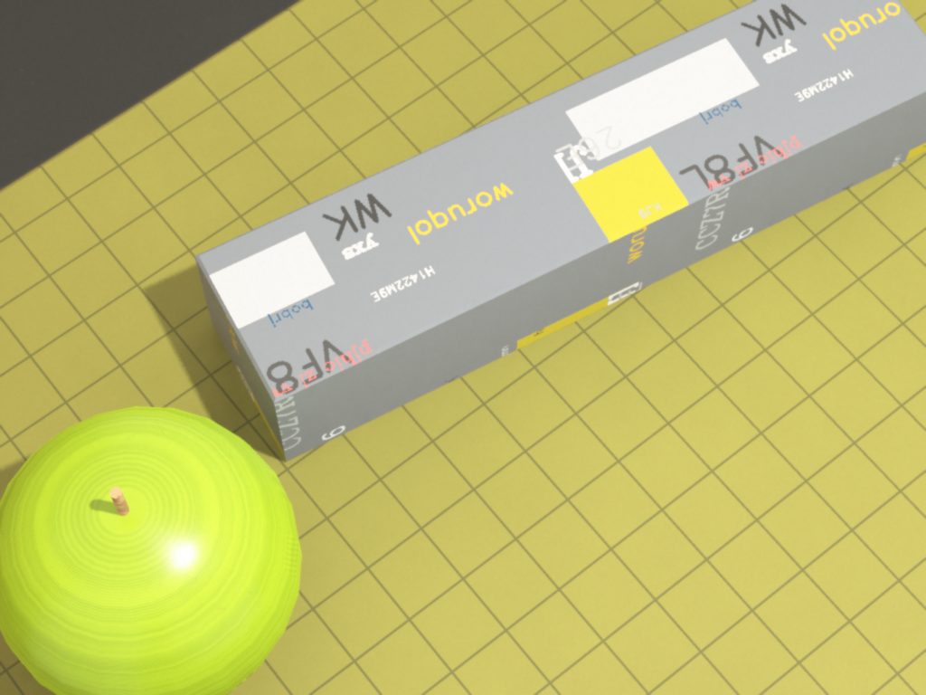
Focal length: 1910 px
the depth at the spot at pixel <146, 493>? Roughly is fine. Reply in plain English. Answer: Roughly 401 millimetres.
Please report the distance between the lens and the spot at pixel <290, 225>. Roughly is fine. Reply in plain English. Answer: 460 millimetres.
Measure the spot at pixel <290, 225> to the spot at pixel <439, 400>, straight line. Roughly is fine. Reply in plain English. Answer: I get 59 millimetres.
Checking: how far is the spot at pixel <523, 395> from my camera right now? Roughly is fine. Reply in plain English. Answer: It's roughly 481 millimetres from the lens.
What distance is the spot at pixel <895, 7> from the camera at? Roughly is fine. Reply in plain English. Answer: 488 millimetres from the camera.
